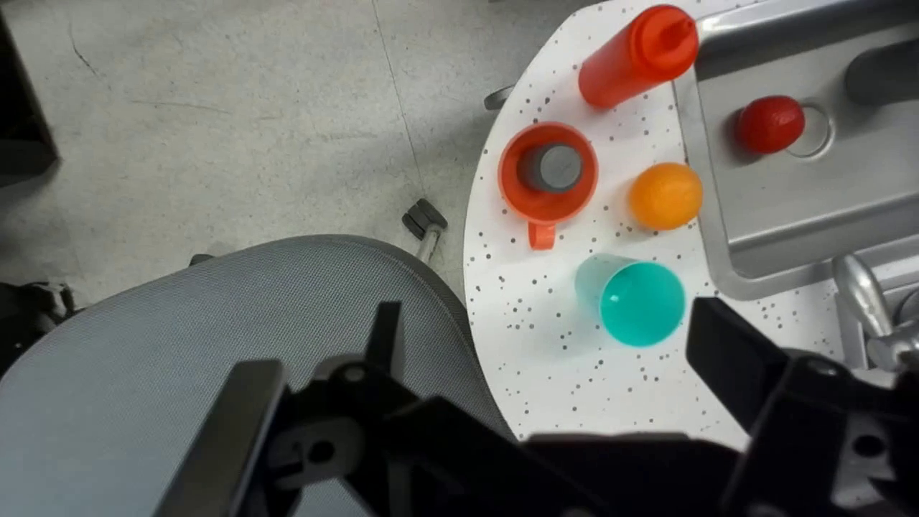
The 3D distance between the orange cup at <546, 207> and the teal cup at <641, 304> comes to 7.7cm.
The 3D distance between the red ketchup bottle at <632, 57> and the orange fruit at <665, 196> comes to 9.4cm.
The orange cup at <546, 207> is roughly 5.8cm across.
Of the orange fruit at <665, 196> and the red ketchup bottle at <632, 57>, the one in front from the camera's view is the red ketchup bottle.
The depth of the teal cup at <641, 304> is 29.4cm.
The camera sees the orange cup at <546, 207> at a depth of 30.9cm.
